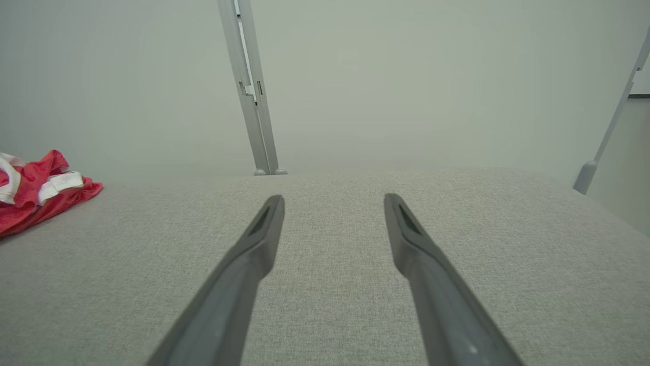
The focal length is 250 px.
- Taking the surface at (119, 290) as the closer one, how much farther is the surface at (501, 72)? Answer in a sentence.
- The difference in camera distance, the surface at (501, 72) minus the surface at (119, 290), is 36.1cm.
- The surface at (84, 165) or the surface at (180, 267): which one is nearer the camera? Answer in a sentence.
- The nearer to the camera, of the surface at (84, 165) and the surface at (180, 267), is the surface at (180, 267).
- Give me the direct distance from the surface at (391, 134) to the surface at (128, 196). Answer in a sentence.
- The 3D distance between the surface at (391, 134) and the surface at (128, 196) comes to 62.0cm.
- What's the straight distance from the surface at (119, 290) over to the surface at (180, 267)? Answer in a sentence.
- The actual distance between the surface at (119, 290) and the surface at (180, 267) is close to 5.9cm.
